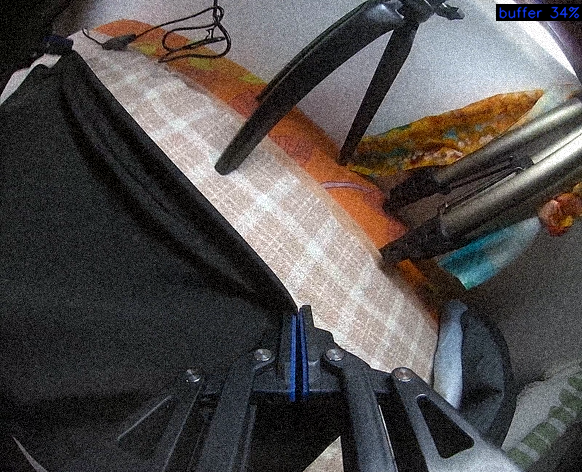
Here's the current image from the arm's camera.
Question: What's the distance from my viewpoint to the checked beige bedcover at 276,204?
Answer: Depth: 14.3 cm.

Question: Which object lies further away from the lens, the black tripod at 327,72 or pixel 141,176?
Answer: That would be pixel 141,176.

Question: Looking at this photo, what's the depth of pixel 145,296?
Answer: It's 9.7 cm away.

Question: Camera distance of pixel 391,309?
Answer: 16.5 cm or so.

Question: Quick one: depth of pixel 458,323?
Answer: It's 17.9 cm away.

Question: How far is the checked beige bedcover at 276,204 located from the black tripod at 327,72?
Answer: That's roughly 8.7 cm.

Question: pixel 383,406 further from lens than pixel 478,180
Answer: No

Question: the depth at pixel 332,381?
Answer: The camera is 6.9 cm from pixel 332,381.

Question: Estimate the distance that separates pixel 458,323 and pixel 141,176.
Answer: Approximately 29.8 cm.

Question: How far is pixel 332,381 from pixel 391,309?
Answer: ~11.6 cm

